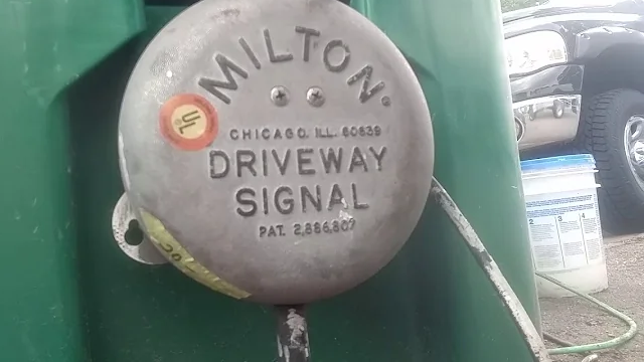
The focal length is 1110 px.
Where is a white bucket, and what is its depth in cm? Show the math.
Location: (565, 223)
Endpoints: (554, 157), (574, 295)
Apparent span = √((574 - 554)² + (295 - 157)²) = 139 px
Actual span ≈ 37.9 cm
Depth = focal length · actual span / apparent span = 1110 · 37.9 / 139 = 302.7 cm
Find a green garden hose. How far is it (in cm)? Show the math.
Location: (599, 344)
Endpoints: (536, 275), (623, 344)
Apparent span = √((623 - 536)² + (344 - 275)²) = 111 px
Actual span ≈ 24.5 cm
Depth = focal length · actual span / apparent span = 1110 · 24.5 / 111 = 245.0 cm
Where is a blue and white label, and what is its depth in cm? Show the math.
Location: (565, 230)
Endpoints: (559, 193), (571, 268)
Apparent span = √((571 - 559)² + (268 - 193)²) = 76 px
Actual span ≈ 20.7 cm
Depth = focal length · actual span / apparent span = 1110 · 20.7 / 76 = 302.3 cm
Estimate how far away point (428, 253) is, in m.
1.622
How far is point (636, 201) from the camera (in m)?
4.153
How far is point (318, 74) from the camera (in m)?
1.380
